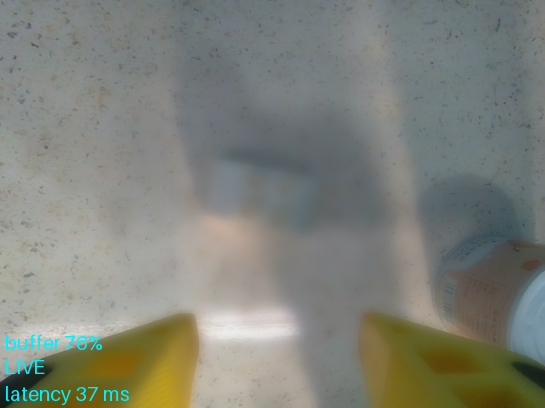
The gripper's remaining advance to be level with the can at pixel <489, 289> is 6.5 centimetres.
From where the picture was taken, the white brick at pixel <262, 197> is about 17.4 centimetres away.
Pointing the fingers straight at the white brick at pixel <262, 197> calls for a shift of 0.8 centimetres to the left and 0.0 centimetres up.
